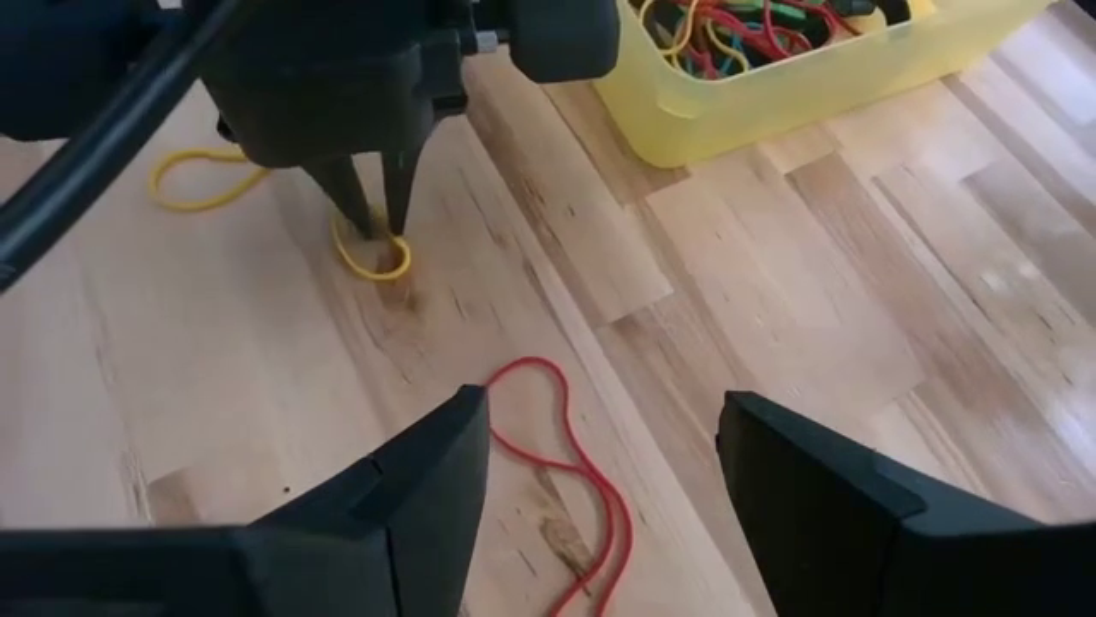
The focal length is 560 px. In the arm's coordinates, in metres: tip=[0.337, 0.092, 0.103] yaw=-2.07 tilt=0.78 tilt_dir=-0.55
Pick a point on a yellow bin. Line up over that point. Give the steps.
Yellow bin: pixel (687, 119)
Spot straight below the gripper: (570, 477)
Offset right in the image ≈ 0.047 m
Offset up in the image ≈ 0.139 m
Image right, in the arm's axes = (cos(yaw), sin(yaw)) = (cos(-2.07), sin(-2.07)) = (-0.479, -0.878)
Image up, in the arm's axes = (-sin(yaw), cos(yaw)) = (0.878, -0.479)
Move = offset right · image right + offset up · image up = 0.047 · (-0.479, -0.878) + 0.139 · (0.878, -0.479) = (0.100, -0.108) m
Target = tip + move = (0.337, 0.092) + (0.100, -0.108) = (0.437, -0.016) m
Length of the move = √(0.100² + (-0.108)²) = 0.147 m
Already lined up (within 0.02 m)? 0.147 ≥ 0.02, so no
